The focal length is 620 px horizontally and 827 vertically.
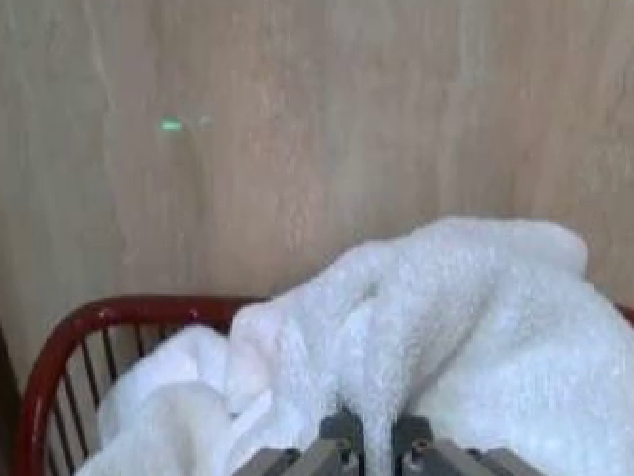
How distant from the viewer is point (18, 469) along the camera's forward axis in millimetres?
344

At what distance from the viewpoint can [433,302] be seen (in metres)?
0.21

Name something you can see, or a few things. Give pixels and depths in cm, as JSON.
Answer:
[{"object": "towel", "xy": [488, 317], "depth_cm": 21.2}]

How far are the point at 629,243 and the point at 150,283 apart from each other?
13.41 inches

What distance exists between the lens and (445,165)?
40.0 cm

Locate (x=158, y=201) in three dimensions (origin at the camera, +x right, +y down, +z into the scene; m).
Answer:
(-0.106, -0.018, 0.418)

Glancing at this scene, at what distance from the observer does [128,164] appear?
0.41 metres

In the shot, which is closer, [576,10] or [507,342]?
[507,342]

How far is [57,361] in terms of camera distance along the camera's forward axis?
40.0cm

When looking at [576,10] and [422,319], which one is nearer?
[422,319]

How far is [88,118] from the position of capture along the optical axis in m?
0.40

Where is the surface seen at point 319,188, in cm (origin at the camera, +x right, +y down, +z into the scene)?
(0.2, -2.5, 41.0)

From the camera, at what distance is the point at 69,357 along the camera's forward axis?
0.41 meters

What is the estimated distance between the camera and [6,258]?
443 millimetres

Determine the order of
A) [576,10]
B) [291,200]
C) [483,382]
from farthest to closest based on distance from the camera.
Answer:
1. [291,200]
2. [576,10]
3. [483,382]

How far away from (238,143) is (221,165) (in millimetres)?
18

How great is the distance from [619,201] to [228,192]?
265 mm

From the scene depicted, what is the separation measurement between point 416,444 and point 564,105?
26.5 cm
